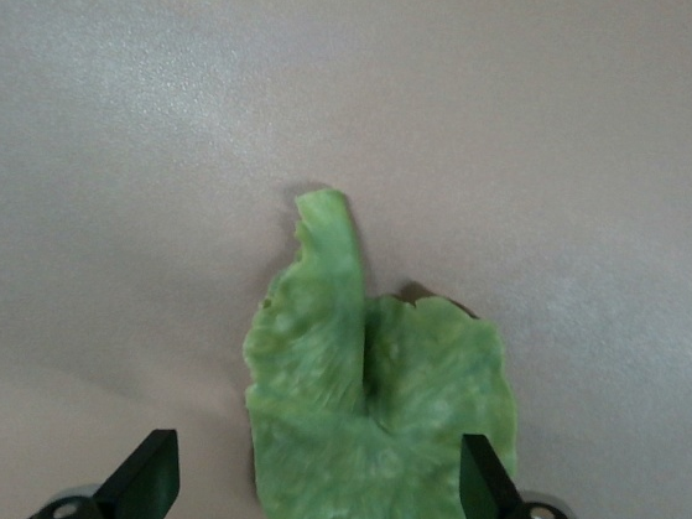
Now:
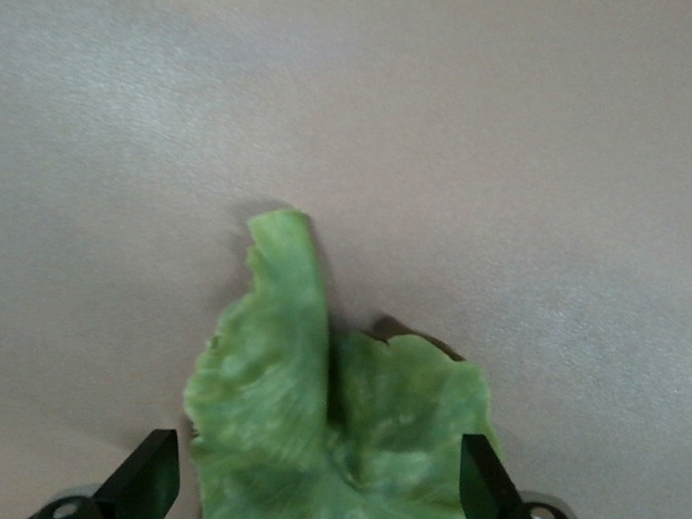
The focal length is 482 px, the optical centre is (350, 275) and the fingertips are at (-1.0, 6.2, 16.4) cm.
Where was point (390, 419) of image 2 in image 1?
[417, 371]
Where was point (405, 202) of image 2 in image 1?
[429, 182]
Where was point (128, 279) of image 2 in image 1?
[191, 250]
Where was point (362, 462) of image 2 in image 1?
[392, 408]
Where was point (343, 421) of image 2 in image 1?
[376, 371]
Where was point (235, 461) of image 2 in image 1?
[284, 406]
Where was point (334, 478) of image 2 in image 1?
[369, 422]
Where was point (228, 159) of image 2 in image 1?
[276, 146]
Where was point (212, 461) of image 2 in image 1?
[264, 406]
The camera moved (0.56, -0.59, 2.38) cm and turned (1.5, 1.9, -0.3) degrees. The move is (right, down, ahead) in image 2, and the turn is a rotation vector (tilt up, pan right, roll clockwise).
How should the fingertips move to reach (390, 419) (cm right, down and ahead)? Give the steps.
Match in image 1: (417, 371)
Lens distortion: small
Without the rotation = (417, 371) rotated by (-1.5, -1.9, 0.3) degrees = (401, 384)
Parallax in y = 384 − 419 = -35 px
Pixels from centre = 384 − 275 = 109 px
Depth = (focal length × move down − pixels from centre × move ahead) / parallax = (482 × (-0.59) − 109 × 2.38) / (-35) = (-284.38 − 259.42) / (-35) = -543.8 / (-35) = 15.5 cm
Right of the camera = (x − centre x) × depth / focal length = (390 − 350) × 15.5 / 482 = 1.3 cm
Down from the camera = (y − centre y) × depth / focal length = (419 − 275) × 15.5 / 482 = 4.6 cm
From the fingertips = (right, down, depth) − fingertips = (1.3, 4.6, 15.5) − (-1.0, 6.2, 16.4) = (2.3, -1.6, -0.9) cm
Between the fingers? maybe
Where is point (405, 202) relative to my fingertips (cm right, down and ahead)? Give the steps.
Match in image 1: (429, 182)
Lens distortion: small
Without the rotation = (429, 182) rotated by (-1.5, -1.9, 0.3) degrees = (413, 196)
Parallax in x = 413 − 405 = 8 px, too small to triangulate
Estimated depth ≈ 15.2 cm
Right of the camera = (x − centre x) × depth / focal length = (405 − 350) × 15.2 / 482 = 1.7 cm
Down from the camera = (y − centre y) × depth / focal length = (202 − 275) × 15.2 / 482 = -2.3 cm
From the fingertips = (right, down, depth) − fingertips = (1.7, -2.3, 15.2) − (-1.0, 6.2, 16.4) = (2.7, -8.5, -1.2) cm
Between the fingers? no
